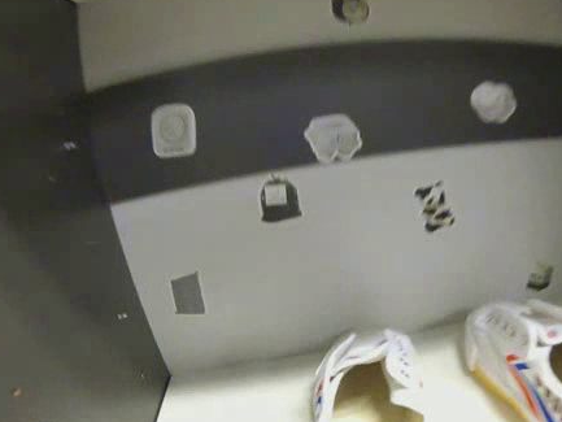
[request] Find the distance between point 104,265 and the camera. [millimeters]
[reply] Maybe 312 mm.
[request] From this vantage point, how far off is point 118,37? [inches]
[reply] It's roughly 12.9 in from the lens.
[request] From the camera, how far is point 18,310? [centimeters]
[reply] About 18.0 cm from the camera.
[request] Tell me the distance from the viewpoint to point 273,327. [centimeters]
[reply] About 38.4 cm from the camera.
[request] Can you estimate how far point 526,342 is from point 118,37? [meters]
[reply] That's roughly 0.429 m.
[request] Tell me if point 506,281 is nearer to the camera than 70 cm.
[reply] yes
